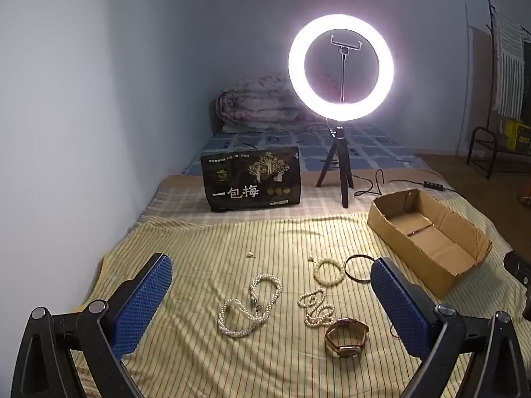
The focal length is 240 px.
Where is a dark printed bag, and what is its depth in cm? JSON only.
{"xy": [247, 179], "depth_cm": 58.0}
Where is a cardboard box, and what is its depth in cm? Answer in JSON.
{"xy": [438, 244], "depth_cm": 41.9}
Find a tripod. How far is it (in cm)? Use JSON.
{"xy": [340, 143], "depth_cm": 58.5}
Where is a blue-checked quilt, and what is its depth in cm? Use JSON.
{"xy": [370, 147], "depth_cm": 106.6}
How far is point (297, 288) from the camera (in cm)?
37.8
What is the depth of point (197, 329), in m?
0.305
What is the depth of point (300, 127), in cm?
133.6
